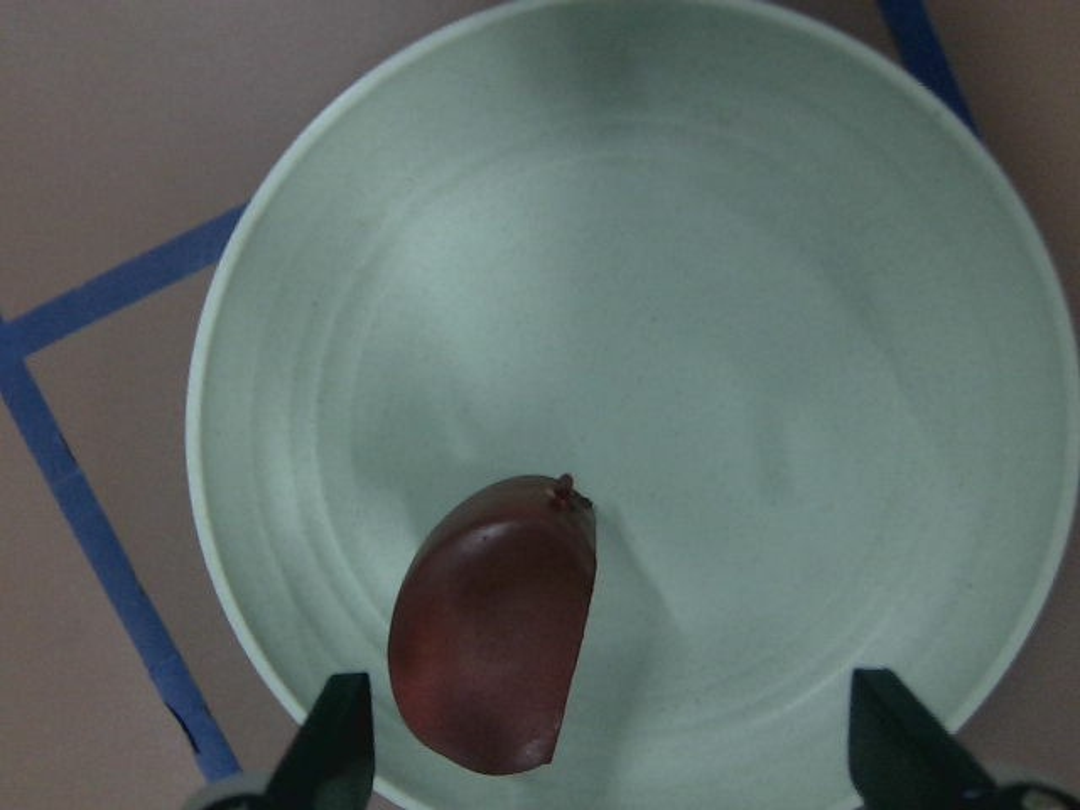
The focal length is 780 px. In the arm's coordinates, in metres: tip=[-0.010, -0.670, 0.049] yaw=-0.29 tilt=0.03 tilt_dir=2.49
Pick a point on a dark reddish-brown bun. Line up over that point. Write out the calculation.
Dark reddish-brown bun: at (495, 626)
Going straight down, the gripper lands at: (597, 617)
Gap right in the picture ≈ -0.022 m
Gap up in the picture ≈ 0.012 m
Picture right, in the arm's axes = (cos(yaw), sin(yaw)) = (cos(-0.29), sin(-0.29)) = (0.958, -0.286)
Picture up, in the arm's axes = (-sin(yaw), cos(yaw)) = (0.286, 0.958)
Move = gap right * picture right + gap up * picture up = -0.022 * (0.958, -0.286) + 0.012 * (0.286, 0.958) = (-0.018, 0.018) m
Goal = tip + move = (-0.010, -0.670) + (-0.018, 0.018) = (-0.028, -0.652) m
Distance to move = sqrt((-0.018)^2 + 0.018^2) = 0.025 m
Lined up before moving (within 0.02 m)? 0.025 >= 0.02, so no
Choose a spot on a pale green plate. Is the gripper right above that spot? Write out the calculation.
Pale green plate: at (677, 304)
Going straight down, the gripper lands at: (597, 617)
Gap right in the picture ≈ 0.019 m
Gap up in the picture ≈ 0.079 m
Picture right, in the arm's axes = (cos(yaw), sin(yaw)) = (cos(-0.29), sin(-0.29)) = (0.958, -0.286)
Picture up, in the arm's axes = (-sin(yaw), cos(yaw)) = (0.286, 0.958)
Move = gap right * picture right + gap up * picture up = 0.019 * (0.958, -0.286) + 0.079 * (0.286, 0.958) = (0.041, 0.070) m
Goal = tip + move = (-0.010, -0.670) + (0.041, 0.070) = (0.031, -0.600) m
Distance to move = sqrt(0.041^2 + 0.070^2) = 0.081 m
Lined up (within 0.02 m)? 0.081 >= 0.02, so no
